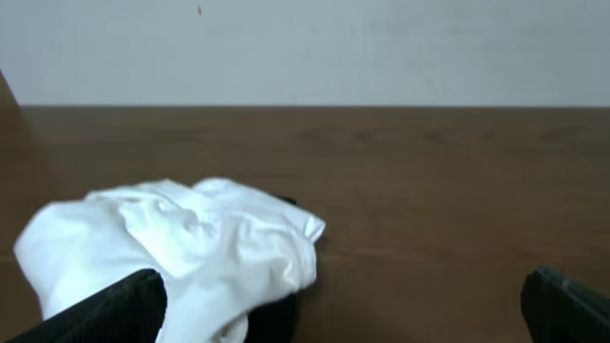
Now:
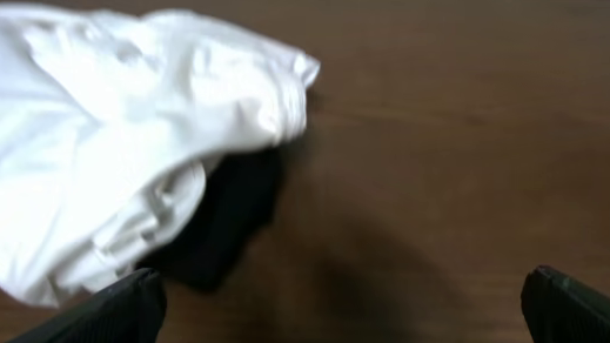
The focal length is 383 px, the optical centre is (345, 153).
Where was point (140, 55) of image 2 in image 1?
[199, 223]
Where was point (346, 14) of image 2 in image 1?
[345, 162]
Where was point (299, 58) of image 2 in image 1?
[310, 219]
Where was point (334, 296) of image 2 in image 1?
out of view
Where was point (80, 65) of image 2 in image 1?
[158, 233]
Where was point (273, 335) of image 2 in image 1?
out of view
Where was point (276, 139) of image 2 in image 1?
[296, 289]
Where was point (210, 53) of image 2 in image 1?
[251, 225]
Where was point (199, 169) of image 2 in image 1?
[244, 317]
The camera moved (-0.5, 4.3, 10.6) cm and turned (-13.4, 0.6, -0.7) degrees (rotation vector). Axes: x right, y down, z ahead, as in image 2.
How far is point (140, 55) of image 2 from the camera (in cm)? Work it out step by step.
In image 1: (199, 223)
Lens distortion: small
With the camera's turn undone = (199, 223) rotated by (13.4, -0.6, 0.7) degrees = (196, 131)
Parallax in y = 131 - 55 = 76 px
Pixels from centre = 131 - 153 = -22 px
Depth = (focal length × move down - pixels from centre × move ahead) / parallax = (383 × 4.3 - (-22) × 10.6) / 76 = (1646.9 - (-233.2)) / 76 = 1880.1 / 76 = 24.7 cm
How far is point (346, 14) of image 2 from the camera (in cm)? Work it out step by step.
In image 1: (345, 162)
Lens distortion: small
With the camera's turn undone = (345, 162) rotated by (13.4, -0.6, 0.7) degrees = (341, 71)
Parallax in y = 71 - 14 = 57 px
Pixels from centre = 71 - 153 = -82 px
Depth = (focal length × move down - pixels from centre × move ahead) / parallax = (383 × 4.3 - (-82) × 10.6) / 57 = (1646.9 - (-869.2)) / 57 = 2516.1 / 57 = 44.1 cm
